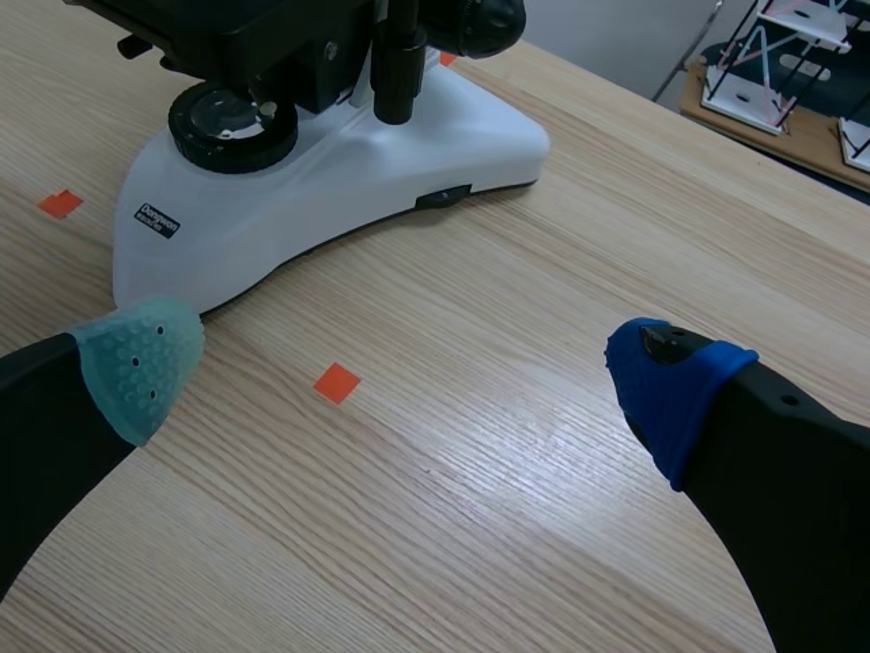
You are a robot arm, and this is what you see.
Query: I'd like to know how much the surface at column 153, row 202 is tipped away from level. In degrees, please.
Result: 23°
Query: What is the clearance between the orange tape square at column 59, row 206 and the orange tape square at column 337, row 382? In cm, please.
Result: 19.7 centimetres
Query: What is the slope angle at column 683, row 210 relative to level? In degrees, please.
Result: 0°
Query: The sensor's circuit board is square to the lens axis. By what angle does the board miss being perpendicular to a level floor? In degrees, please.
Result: 59°
